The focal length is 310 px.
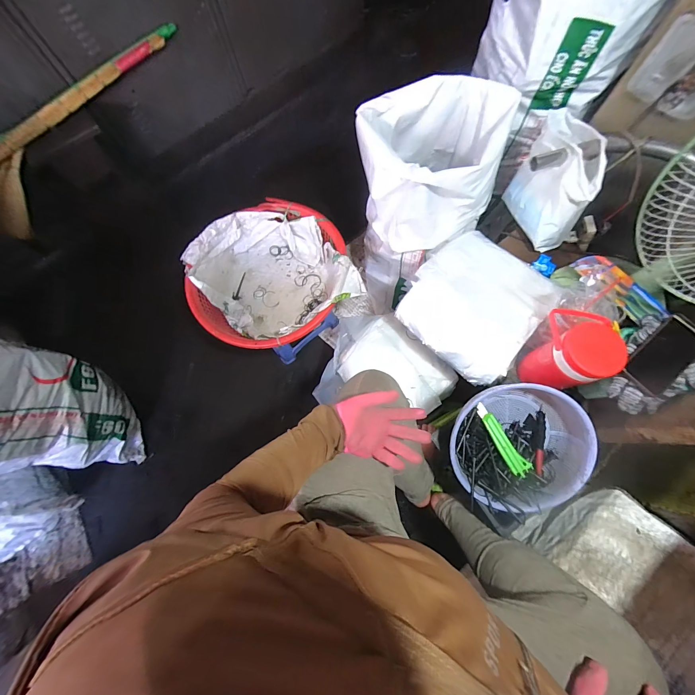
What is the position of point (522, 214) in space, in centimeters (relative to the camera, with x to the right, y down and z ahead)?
(46.0, -34.8, 82.2)

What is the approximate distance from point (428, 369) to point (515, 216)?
1.562ft

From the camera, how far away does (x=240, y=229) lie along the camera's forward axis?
1030mm

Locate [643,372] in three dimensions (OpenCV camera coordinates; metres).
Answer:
(0.742, 0.063, 0.787)

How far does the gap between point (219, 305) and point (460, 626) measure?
3.260 feet

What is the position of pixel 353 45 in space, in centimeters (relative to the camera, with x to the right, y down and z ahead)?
(2.9, -151.0, 157.0)

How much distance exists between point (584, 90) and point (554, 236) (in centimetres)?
36.6

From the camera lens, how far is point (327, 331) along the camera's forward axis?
1283 mm

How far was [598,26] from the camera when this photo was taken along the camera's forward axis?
0.66 metres

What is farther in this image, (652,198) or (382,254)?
(382,254)

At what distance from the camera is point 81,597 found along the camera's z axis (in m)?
0.16

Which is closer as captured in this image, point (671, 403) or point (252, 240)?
point (671, 403)

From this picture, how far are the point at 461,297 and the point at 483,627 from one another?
2.128 ft

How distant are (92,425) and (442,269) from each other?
1.18 meters

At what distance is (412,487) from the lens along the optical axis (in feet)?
2.50

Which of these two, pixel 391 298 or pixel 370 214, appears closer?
pixel 370 214

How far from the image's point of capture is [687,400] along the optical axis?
1.880 feet

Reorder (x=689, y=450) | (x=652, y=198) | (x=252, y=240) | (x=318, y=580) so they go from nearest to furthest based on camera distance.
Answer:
(x=318, y=580), (x=652, y=198), (x=689, y=450), (x=252, y=240)

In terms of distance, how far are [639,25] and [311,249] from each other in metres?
0.91

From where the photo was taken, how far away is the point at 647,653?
0.44m

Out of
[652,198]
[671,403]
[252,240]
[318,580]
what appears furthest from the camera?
[252,240]

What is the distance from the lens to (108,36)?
104.0cm

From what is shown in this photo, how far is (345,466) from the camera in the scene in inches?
20.05
